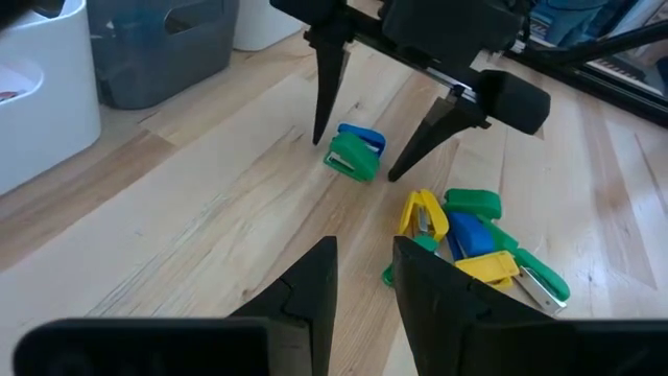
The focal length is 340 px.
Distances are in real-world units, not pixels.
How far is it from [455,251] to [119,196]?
0.685ft

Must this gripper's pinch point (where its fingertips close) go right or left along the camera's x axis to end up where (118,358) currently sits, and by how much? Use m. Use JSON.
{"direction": "left", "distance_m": 0.034}

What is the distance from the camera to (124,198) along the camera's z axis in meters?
0.191

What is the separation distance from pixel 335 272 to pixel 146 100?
8.64 inches

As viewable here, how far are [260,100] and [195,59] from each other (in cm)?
5.8

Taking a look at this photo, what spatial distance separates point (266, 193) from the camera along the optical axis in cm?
22.1

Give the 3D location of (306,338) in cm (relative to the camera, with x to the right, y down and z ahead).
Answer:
(-0.5, 2.3, 5.2)

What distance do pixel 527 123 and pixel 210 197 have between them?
0.206m

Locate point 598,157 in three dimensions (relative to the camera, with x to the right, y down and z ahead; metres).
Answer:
(0.297, -0.038, 0.379)

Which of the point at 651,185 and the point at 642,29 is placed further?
the point at 642,29

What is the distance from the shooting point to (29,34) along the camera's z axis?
0.145 metres

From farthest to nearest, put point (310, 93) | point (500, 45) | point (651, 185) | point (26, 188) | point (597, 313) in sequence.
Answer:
point (651, 185), point (310, 93), point (597, 313), point (26, 188), point (500, 45)

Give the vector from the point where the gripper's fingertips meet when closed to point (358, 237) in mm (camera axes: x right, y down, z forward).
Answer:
(4, 11, 107)

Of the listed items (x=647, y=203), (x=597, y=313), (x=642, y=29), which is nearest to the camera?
(x=597, y=313)

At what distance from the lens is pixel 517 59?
51.8cm

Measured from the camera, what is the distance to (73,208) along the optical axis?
0.179m

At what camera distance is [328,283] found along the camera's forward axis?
0.075 metres

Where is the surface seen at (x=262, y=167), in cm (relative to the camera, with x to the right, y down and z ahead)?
(-5.1, -1.6, 23.6)

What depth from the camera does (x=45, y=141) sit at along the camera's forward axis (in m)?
0.179

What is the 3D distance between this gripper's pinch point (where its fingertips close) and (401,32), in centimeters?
10.9

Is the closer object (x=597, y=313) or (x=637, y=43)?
(x=597, y=313)

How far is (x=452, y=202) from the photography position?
0.242 meters

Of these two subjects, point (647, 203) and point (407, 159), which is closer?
point (407, 159)

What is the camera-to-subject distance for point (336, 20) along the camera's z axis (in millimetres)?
214

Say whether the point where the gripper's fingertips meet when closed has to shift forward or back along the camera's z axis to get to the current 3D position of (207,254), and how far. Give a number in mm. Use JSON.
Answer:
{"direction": "forward", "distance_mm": 72}

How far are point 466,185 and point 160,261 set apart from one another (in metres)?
0.230

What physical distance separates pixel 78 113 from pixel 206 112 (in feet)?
0.280
